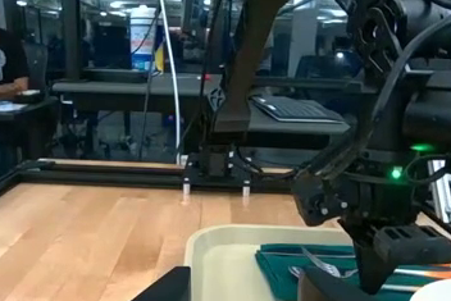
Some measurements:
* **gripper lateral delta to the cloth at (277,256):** right 0.08 m
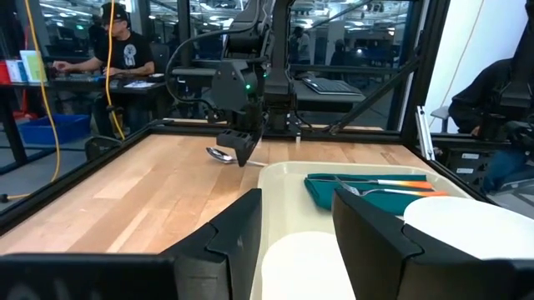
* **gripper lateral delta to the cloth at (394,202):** right 0.20 m
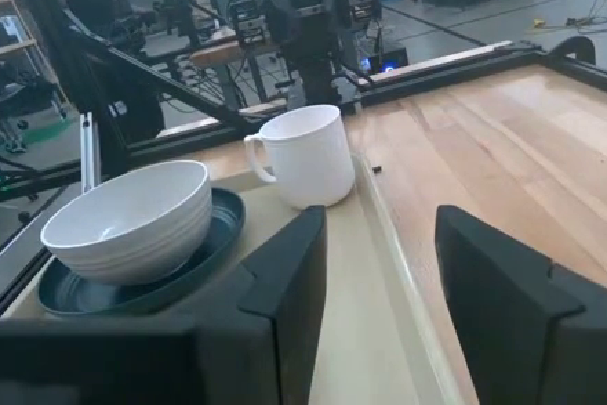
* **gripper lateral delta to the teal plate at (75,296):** left 0.27 m
